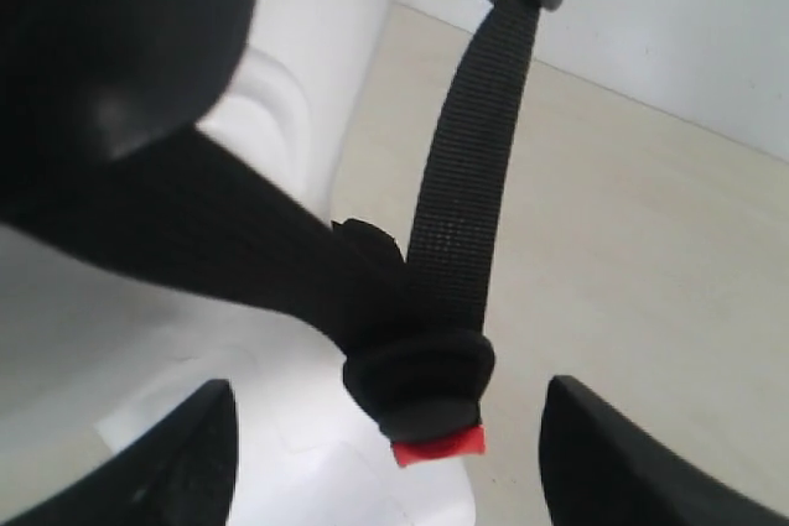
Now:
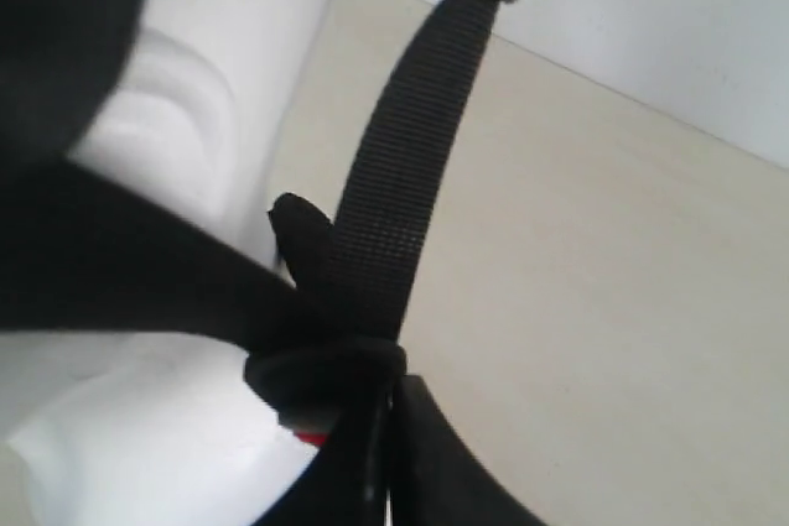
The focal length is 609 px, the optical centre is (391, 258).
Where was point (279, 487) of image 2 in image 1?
[343, 487]
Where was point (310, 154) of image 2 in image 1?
[367, 181]
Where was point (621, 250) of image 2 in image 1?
[680, 270]
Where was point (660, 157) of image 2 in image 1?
[719, 177]
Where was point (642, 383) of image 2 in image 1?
[705, 401]
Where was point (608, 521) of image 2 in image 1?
out of view
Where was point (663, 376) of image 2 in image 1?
[727, 395]
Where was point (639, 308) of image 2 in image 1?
[701, 327]
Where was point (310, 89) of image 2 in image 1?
[367, 121]
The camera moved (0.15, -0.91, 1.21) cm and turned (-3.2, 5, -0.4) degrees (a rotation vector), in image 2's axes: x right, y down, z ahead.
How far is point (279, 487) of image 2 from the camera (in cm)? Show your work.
In image 1: (343, 487)
Lens distortion: small
Corrected for the turn = (343, 487) rotated by (3.2, -5, 0.4) degrees = (289, 451)
Shift in y = 451 - 487 = -36 px
Pixels from centre = 451 - 258 = 193 px
Depth = (focal length * move down - pixels from centre * move ahead) / shift = (609 * (-0.91) - 193 * 1.21) / (-36) = (-554.19 - 233.53) / (-36) = -787.72 / (-36) = 21.9 cm
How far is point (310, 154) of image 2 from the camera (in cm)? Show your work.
In image 1: (367, 181)
Lens distortion: small
Corrected for the turn = (367, 181) rotated by (3.2, -5, 0.4) degrees = (314, 145)
Shift in y = 145 - 154 = -9 px, too small to triangulate
Estimated depth: about 48.6 cm
